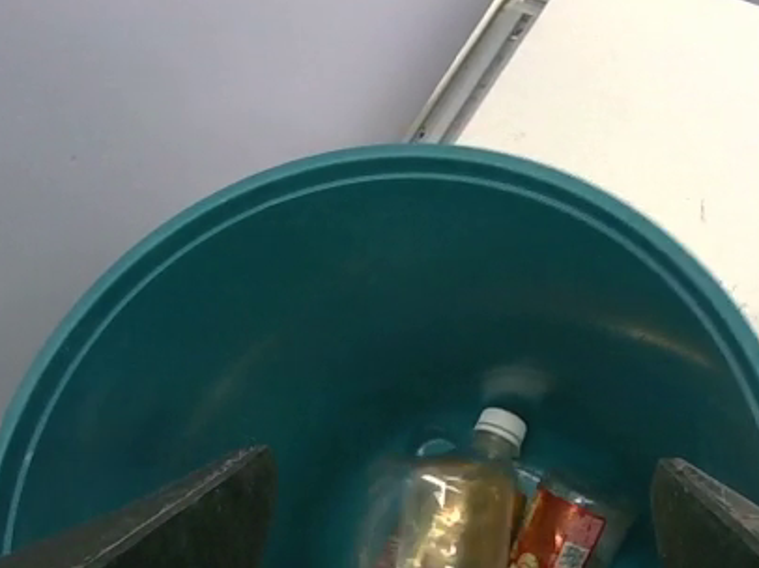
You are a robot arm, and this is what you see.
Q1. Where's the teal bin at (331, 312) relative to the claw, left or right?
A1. left

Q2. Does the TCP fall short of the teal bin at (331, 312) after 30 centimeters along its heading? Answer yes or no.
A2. no

